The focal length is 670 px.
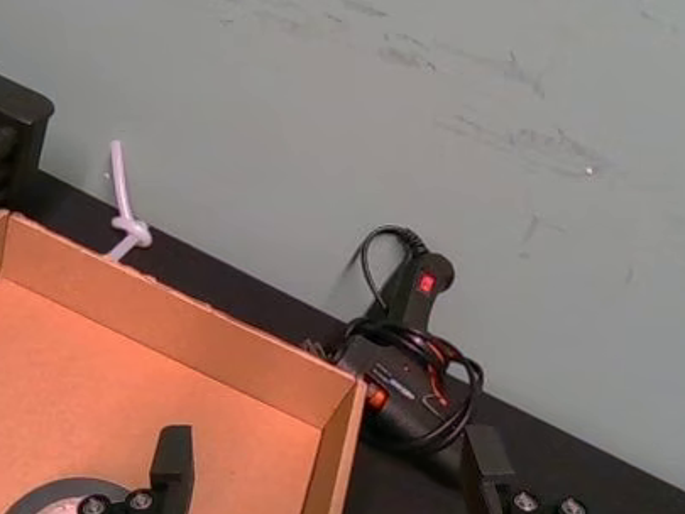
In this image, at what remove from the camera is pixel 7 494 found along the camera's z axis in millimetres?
248

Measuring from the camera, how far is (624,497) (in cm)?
40.6

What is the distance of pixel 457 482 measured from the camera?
0.34 m

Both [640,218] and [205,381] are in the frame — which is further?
[640,218]

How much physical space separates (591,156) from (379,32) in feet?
0.43

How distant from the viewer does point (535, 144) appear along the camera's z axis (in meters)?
0.36

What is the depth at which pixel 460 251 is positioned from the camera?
1.320ft

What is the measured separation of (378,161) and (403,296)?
79 mm

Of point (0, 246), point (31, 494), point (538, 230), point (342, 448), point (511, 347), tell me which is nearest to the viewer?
point (31, 494)

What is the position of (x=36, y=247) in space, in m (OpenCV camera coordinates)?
(-0.152, -0.005, 0.323)

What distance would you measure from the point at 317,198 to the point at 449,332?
4.73 inches

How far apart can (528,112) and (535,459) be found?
0.657 feet

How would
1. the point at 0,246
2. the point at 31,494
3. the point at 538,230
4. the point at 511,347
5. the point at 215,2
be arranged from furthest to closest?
the point at 511,347 > the point at 538,230 > the point at 215,2 > the point at 0,246 > the point at 31,494

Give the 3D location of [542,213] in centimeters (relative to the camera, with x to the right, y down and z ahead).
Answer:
(11.2, -2.5, 38.3)

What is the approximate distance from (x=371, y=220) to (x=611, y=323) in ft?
0.51

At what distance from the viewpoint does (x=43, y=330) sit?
31.9 centimetres

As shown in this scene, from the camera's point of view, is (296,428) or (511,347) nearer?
(296,428)

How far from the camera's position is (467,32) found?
1.133 feet

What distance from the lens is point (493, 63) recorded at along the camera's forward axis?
0.35 metres

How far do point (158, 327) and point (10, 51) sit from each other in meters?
0.21

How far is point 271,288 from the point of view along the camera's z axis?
42.4cm

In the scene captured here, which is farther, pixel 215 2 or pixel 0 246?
pixel 215 2

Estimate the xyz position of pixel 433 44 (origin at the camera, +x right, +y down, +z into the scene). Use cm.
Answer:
(4.8, -11.2, 35.1)
